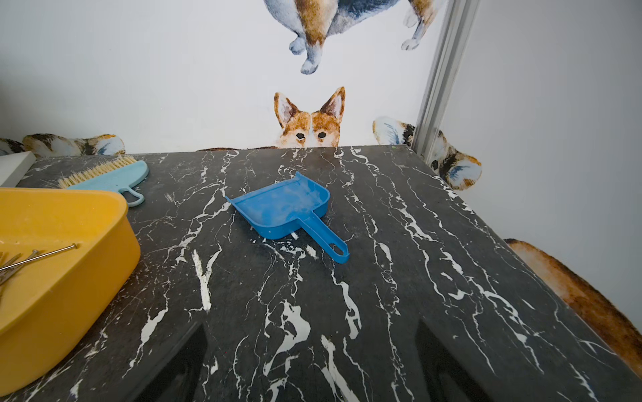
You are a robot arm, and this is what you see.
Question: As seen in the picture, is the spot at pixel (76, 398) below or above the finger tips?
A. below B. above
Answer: A

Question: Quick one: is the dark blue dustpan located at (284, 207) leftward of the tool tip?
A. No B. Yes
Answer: B

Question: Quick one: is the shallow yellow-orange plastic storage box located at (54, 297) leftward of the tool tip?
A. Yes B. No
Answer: A

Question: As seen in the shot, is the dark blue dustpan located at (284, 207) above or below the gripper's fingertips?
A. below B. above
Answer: B

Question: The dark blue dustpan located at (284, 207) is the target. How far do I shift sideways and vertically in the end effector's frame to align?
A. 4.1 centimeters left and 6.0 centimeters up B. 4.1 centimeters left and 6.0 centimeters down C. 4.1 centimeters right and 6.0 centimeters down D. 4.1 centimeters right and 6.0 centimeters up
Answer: B

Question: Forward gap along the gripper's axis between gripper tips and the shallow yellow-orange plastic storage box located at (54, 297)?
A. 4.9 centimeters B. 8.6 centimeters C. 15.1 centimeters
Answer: A

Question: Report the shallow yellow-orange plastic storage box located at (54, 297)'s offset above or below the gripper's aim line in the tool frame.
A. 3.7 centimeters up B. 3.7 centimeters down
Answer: B

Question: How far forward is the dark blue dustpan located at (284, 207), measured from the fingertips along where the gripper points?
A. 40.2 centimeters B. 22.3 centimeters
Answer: B

